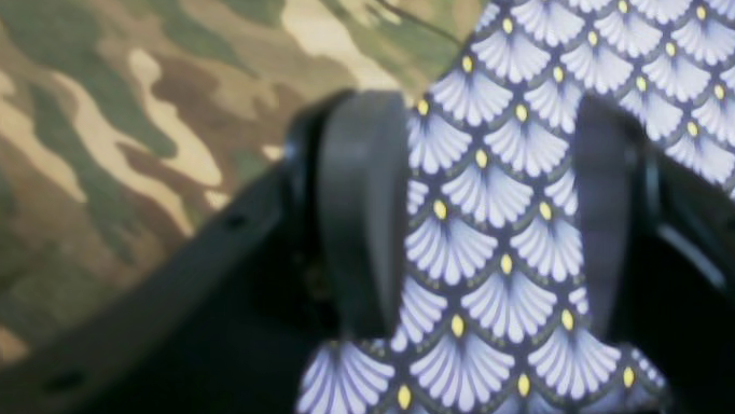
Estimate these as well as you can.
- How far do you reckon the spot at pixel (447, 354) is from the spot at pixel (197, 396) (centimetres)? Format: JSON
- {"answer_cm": 12.3}
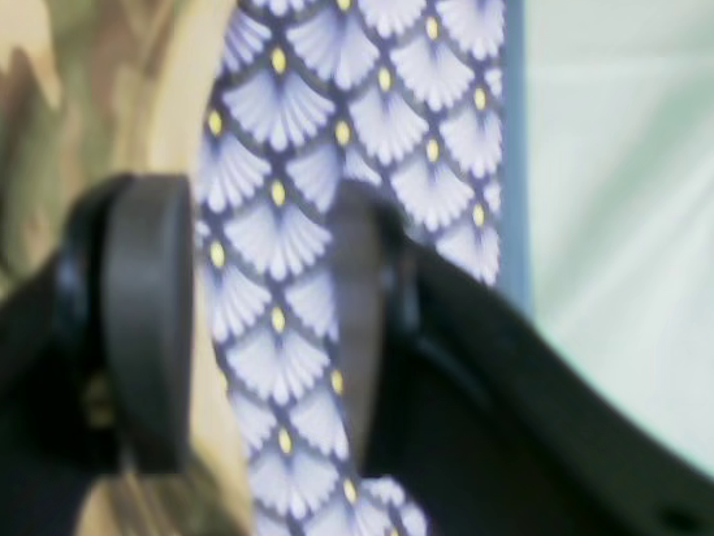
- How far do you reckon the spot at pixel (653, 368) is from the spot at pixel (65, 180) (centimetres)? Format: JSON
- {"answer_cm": 25.2}
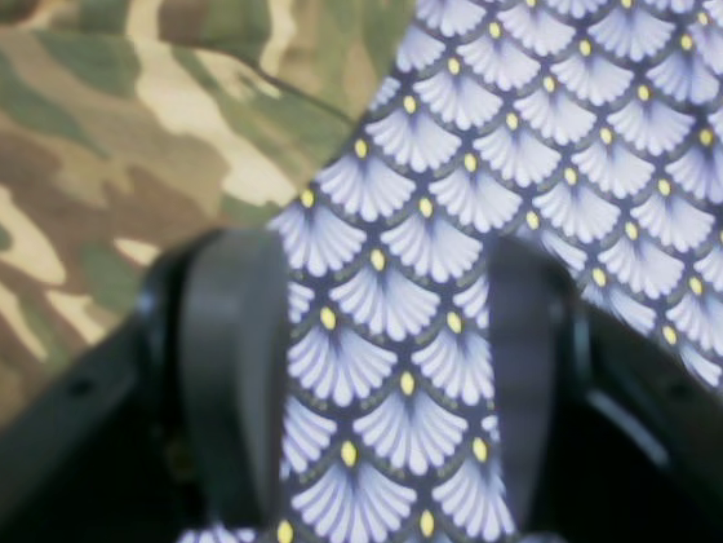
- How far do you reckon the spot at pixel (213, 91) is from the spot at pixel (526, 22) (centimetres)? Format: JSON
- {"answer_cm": 12.9}
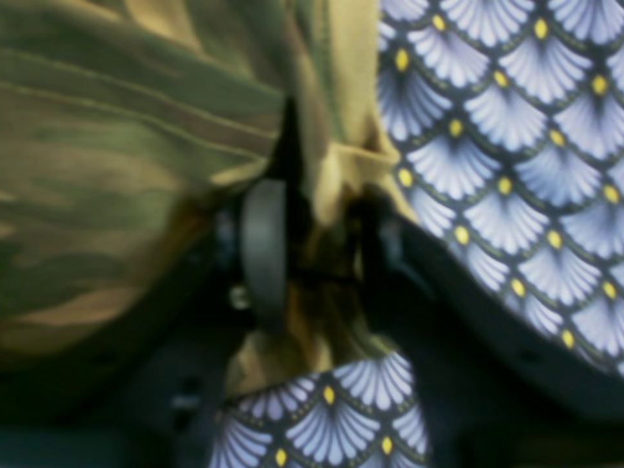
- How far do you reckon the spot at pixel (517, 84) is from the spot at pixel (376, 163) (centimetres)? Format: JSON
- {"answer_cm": 6.3}
